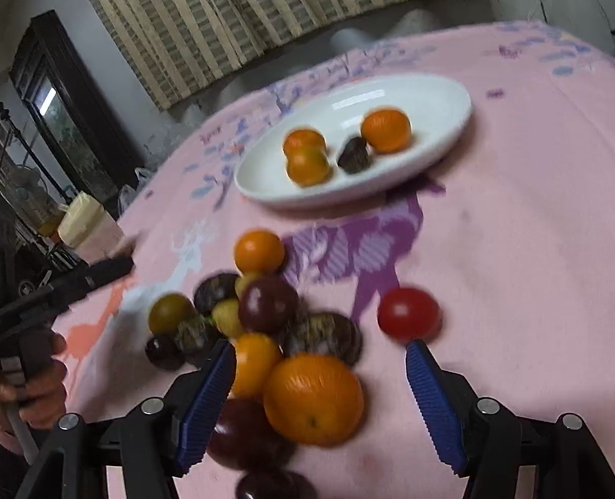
[request] Camera distance of the large orange at (315, 399), in cm? Answer in JSON.
[reply] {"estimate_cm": 11.4}
[request] Give the depth of the red cherry tomato relative to the camera. (Unit: cm) Answer in JSON.
[reply] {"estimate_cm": 13.5}
